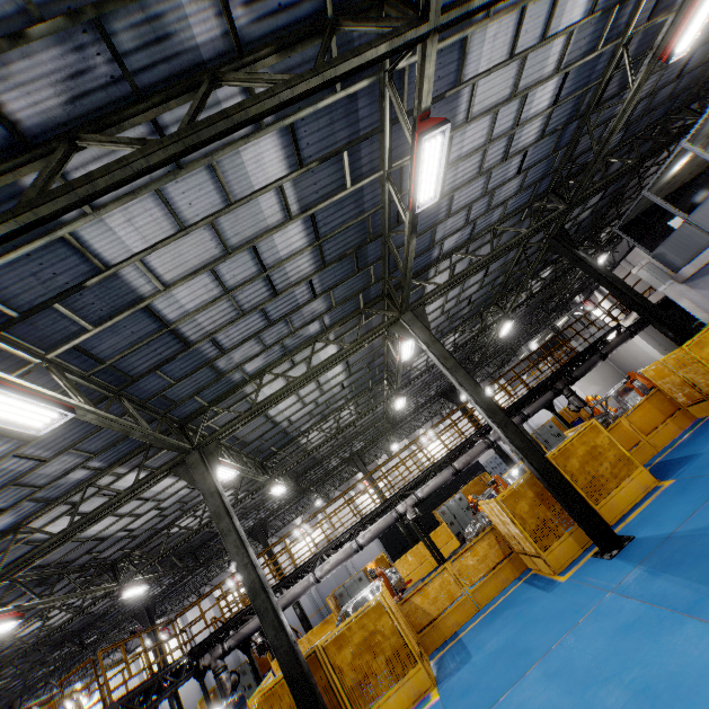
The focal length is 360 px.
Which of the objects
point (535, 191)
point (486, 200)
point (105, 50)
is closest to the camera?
point (105, 50)

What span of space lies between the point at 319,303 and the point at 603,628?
30.2ft

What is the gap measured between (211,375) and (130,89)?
271 inches

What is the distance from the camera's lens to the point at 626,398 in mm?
19364

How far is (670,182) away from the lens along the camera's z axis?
49.1 ft

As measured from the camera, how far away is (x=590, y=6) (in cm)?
784

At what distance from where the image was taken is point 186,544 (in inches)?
843

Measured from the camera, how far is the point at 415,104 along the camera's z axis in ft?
19.2

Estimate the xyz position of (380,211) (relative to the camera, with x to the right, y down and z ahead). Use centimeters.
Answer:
(64, -355, 892)

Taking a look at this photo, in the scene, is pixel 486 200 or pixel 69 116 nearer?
pixel 69 116

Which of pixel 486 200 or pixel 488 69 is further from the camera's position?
pixel 486 200

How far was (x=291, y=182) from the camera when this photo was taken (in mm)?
6794

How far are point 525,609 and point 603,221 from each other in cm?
2165

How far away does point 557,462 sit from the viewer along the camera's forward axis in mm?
10522

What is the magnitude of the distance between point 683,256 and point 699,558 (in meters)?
12.7

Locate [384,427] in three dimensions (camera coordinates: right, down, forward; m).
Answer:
(2.46, 5.90, 29.14)

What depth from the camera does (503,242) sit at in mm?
14952

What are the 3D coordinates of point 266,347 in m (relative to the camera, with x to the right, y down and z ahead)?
(-2.54, -0.20, 10.41)

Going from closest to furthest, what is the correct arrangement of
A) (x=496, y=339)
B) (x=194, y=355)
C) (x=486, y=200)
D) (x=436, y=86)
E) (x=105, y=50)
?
1. (x=105, y=50)
2. (x=436, y=86)
3. (x=194, y=355)
4. (x=486, y=200)
5. (x=496, y=339)

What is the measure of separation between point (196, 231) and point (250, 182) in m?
1.30

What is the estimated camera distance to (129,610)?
25.3 m

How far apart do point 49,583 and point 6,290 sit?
48.3 ft

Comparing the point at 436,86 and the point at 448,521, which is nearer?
the point at 436,86
